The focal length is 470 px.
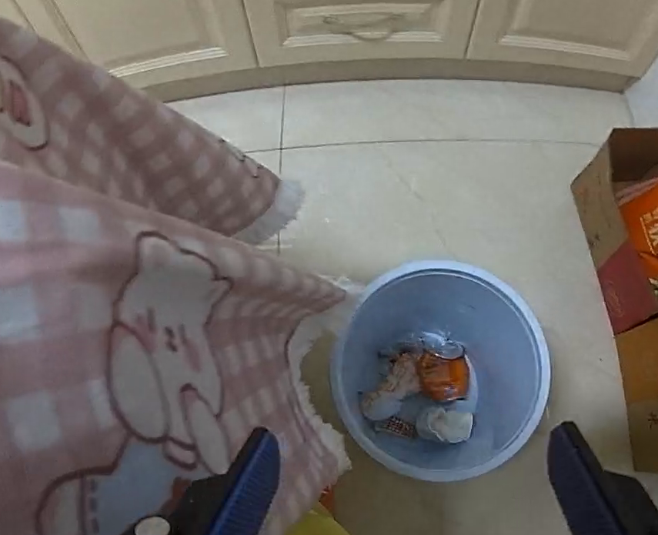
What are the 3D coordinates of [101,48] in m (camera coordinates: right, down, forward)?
(-0.456, -0.424, 0.775)

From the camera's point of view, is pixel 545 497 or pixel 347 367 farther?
pixel 545 497

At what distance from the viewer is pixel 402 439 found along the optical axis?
2.228 feet

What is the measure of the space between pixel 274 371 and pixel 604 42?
913 mm

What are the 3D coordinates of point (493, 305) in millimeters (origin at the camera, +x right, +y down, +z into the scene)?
(198, 44, 548)

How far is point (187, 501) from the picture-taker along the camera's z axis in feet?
0.282

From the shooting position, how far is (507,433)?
0.500 meters

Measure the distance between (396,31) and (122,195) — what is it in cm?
71.1

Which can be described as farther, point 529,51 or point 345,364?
point 529,51

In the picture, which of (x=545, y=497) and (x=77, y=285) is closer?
(x=77, y=285)

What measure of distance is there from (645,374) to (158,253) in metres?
0.748

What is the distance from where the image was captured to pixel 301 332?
318 millimetres

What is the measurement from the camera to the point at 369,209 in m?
0.848

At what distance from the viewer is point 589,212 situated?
0.755 meters

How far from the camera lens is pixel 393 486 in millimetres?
686

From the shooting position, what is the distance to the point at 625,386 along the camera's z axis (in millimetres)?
691

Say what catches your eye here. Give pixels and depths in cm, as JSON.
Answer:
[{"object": "blue bin", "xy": [440, 371], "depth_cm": 69.4}]

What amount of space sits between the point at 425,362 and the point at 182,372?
0.595 meters
